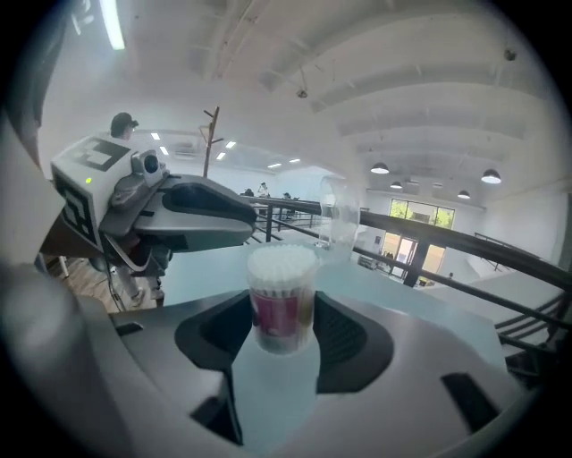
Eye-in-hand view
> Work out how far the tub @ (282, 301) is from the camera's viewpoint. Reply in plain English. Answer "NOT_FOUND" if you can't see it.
I'd estimate 0.08m.
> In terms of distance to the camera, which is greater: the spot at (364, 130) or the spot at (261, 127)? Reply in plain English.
The spot at (364, 130), it's more distant.
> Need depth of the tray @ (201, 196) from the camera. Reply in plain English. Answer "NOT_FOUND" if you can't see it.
NOT_FOUND
